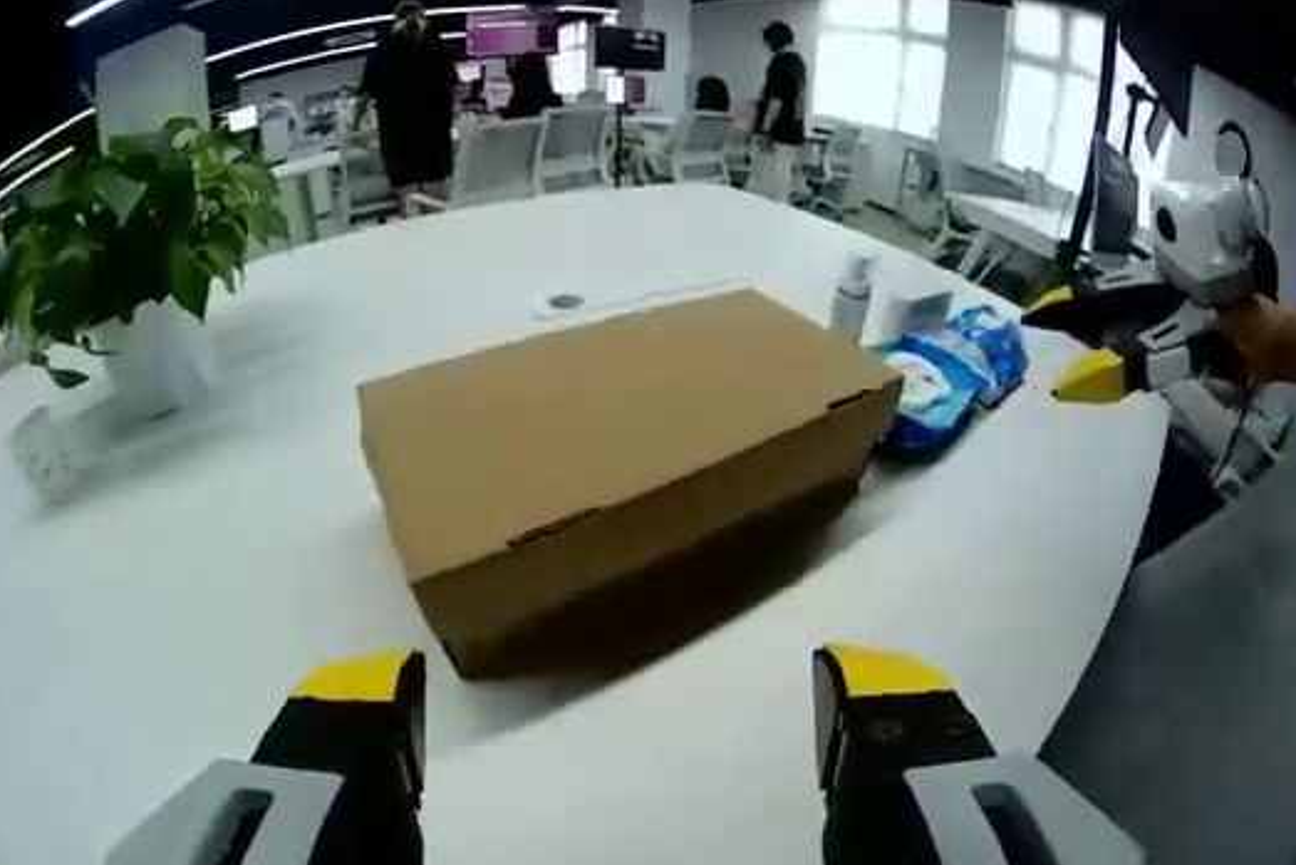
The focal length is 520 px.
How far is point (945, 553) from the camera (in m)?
0.29
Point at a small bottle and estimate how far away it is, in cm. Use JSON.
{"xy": [848, 306], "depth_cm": 43.2}
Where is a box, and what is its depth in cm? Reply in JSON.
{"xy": [563, 467], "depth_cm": 22.3}
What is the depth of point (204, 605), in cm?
23.8
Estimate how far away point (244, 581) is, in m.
0.26
